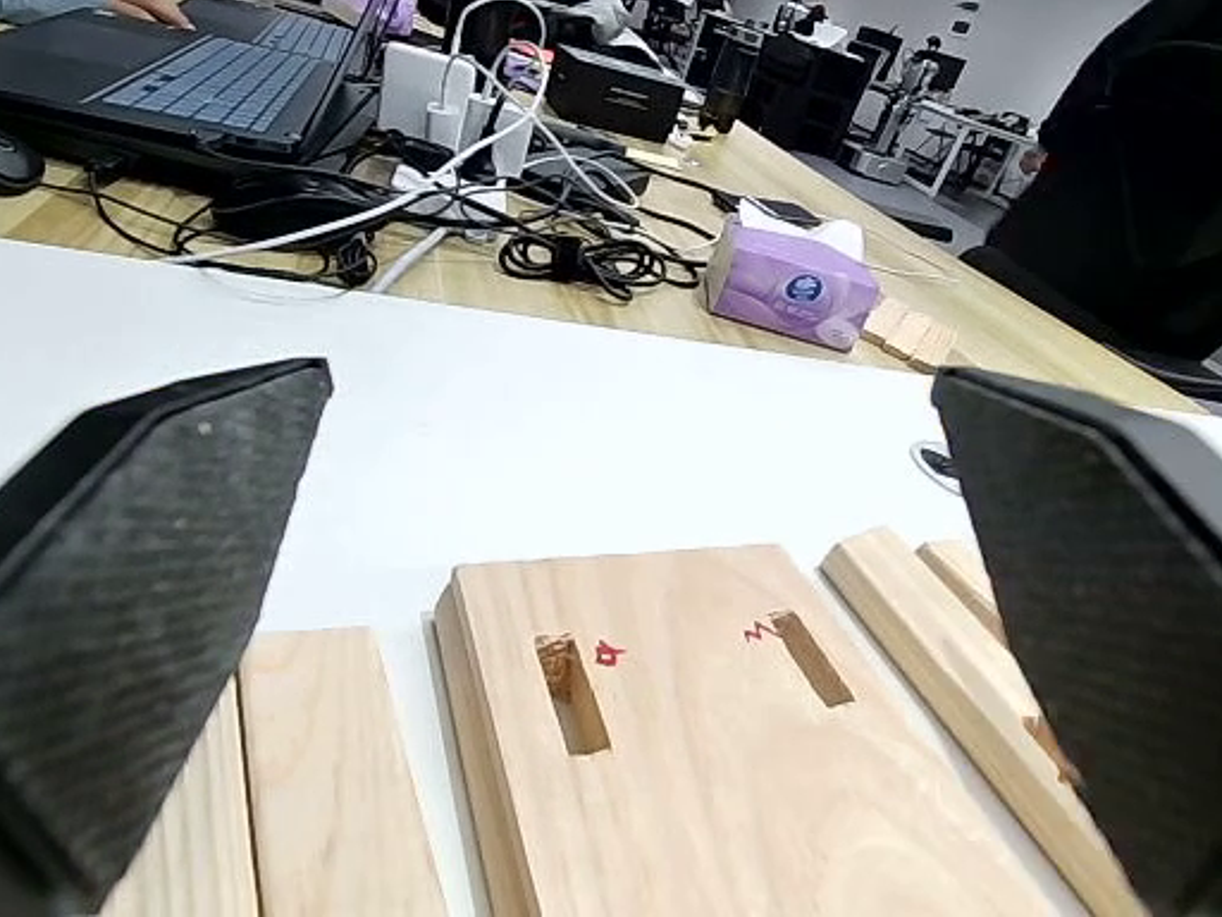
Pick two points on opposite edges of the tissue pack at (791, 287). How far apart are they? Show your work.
Physical span ≈ 8.3 cm
Endpoints: (779, 330), (807, 236)
Apparent span = √((807 − 779)² + (330 − 236)²) = 98 px
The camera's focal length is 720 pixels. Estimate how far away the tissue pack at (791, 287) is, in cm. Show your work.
Distance from the camera = focal length × physical span / apparent span = 720 × 8.3 / 98 = 61.0 cm
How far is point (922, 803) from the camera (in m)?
0.22
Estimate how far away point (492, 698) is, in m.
0.20
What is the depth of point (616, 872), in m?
0.17
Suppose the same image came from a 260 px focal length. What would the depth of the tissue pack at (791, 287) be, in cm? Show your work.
Distance from the camera = focal length × physical span / apparent span = 260 × 8.3 / 98 = 22.0 cm
